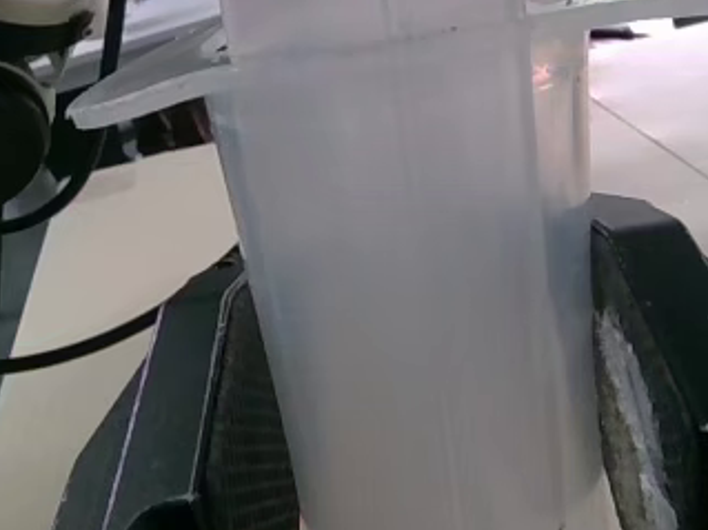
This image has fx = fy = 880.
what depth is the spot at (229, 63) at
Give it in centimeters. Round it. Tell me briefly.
About 8 cm.
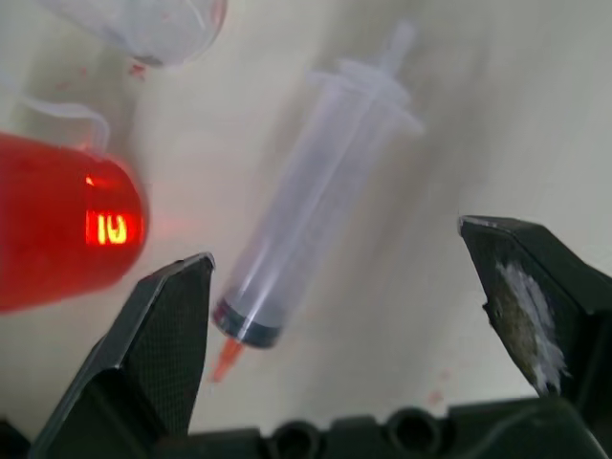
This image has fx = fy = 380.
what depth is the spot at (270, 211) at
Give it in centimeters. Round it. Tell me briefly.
About 17 cm.
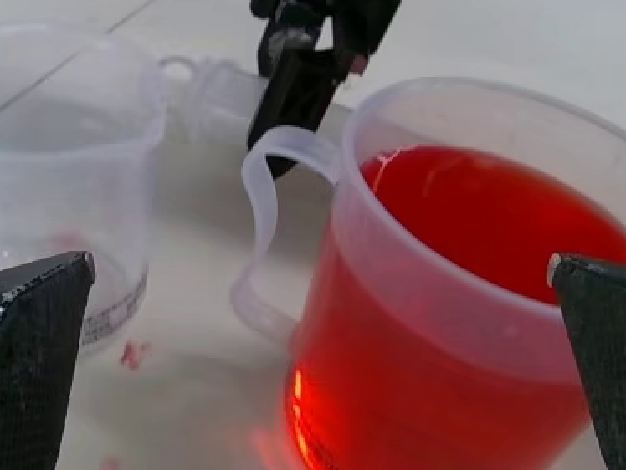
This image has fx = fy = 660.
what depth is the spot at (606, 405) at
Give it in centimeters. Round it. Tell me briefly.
About 9 cm.
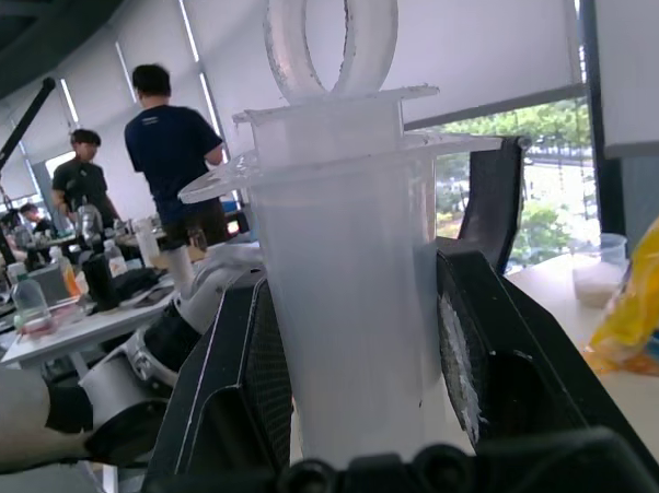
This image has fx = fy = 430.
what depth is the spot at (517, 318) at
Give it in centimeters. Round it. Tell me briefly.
About 7 cm.
